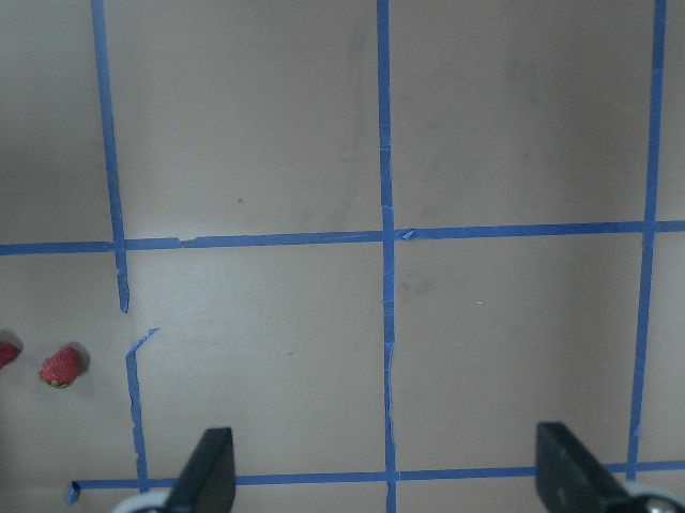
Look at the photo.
- What distance is the spot at pixel (484, 124) from the camera at? Reply in plain English.
- Looks like 43.5 centimetres.
- So how far is the spot at pixel (15, 245) from the spot at pixel (185, 228)? Reply in plain English.
- I get 15.7 centimetres.
- From where this photo was taken, how far away is the spot at pixel (80, 213)? Reply in plain English.
- Somewhere near 44.7 centimetres.
- what is distance of the spot at pixel (130, 479) to the camera
Reply in plain English.
- Looks like 48.6 centimetres.
- Checking: how far is the spot at pixel (185, 228) from my camera right now? Reply in plain English.
- I'd estimate 44.9 centimetres.
